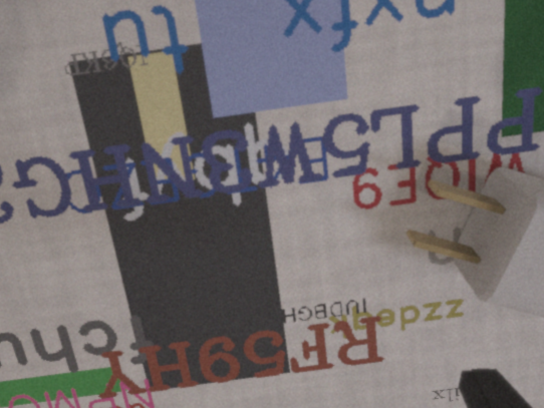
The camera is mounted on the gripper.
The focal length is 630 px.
Tell me which of the plug at column 516, row 244 and the surface at column 319, row 226 is more distant from the lens.
The surface at column 319, row 226.

What's the camera depth reading for the surface at column 531, row 261 (cm)?
13.4 cm.

what depth is the surface at column 285, row 132 at
In cm, please.
14.5 cm.

Looking at this photo, what's the depth of the surface at column 216, row 210 (cm)?
15.1 cm.

